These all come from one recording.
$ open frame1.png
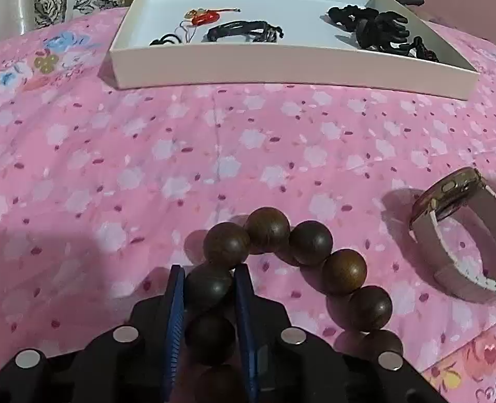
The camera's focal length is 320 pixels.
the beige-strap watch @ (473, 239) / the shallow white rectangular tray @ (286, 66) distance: 17.4 cm.
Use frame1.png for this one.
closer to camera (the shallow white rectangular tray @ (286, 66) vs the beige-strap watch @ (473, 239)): The beige-strap watch.
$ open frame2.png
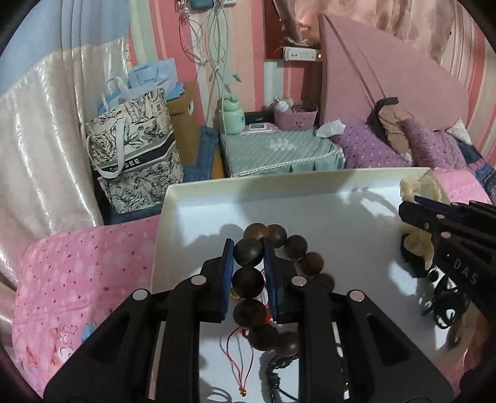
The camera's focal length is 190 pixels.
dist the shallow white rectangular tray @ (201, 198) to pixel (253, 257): 9.0 cm.
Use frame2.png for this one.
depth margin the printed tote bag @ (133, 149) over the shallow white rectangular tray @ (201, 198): 23.4 cm.
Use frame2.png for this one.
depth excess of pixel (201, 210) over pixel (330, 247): 2.7 cm.
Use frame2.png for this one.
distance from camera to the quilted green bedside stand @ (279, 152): 72.9 cm.
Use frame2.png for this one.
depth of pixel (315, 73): 70.0 cm.
